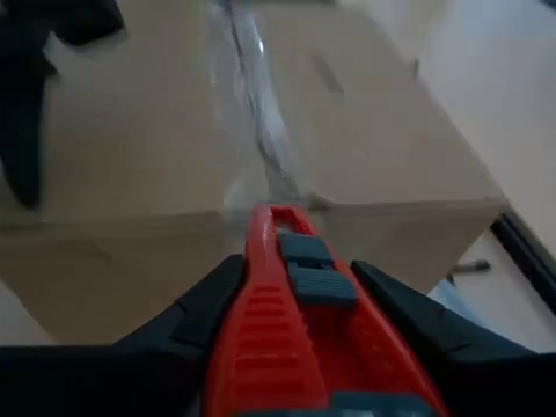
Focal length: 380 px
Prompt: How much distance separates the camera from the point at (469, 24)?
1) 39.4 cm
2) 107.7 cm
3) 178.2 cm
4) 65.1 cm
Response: 2)

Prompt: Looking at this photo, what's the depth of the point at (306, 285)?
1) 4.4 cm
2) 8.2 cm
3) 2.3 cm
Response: 2)

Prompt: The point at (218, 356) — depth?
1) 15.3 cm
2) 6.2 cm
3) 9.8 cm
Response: 2)

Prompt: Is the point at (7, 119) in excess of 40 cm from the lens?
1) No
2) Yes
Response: 1)

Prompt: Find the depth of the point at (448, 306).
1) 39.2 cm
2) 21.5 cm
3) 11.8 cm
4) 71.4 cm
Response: 1)

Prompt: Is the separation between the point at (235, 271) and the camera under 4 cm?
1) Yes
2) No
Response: 2)

